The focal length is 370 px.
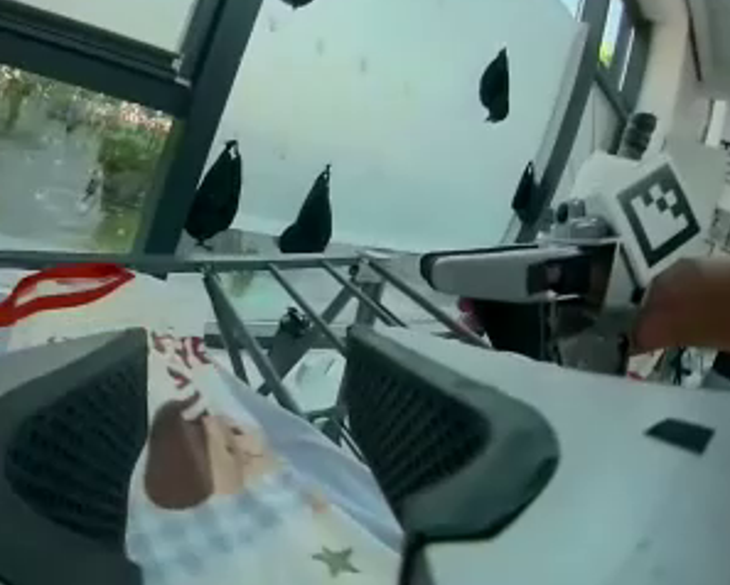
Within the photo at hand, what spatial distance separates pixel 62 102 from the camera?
506 mm

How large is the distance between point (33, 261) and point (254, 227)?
2.250 ft

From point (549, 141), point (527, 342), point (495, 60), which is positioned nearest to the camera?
point (527, 342)

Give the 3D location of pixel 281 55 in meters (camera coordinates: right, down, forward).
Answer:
(-0.175, -0.559, 0.746)

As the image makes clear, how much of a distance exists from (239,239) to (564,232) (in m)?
0.860

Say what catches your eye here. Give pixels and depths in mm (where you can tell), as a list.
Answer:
- garment [242, 514]
- red collar [57, 293]: 300 mm

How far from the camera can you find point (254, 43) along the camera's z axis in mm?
688

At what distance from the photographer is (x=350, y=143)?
3.360 ft

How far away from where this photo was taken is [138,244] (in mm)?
756

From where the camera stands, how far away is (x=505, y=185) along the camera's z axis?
1.669 m

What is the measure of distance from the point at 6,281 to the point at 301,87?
3.012 ft

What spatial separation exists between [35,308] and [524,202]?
75.45 inches

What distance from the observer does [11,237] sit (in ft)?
1.984

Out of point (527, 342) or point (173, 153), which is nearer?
point (527, 342)

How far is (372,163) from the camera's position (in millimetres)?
1116

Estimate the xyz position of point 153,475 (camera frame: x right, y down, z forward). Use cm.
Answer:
(-13.4, 13.9, 24.0)

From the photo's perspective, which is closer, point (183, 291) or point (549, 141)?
point (183, 291)

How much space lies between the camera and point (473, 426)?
6.8 centimetres
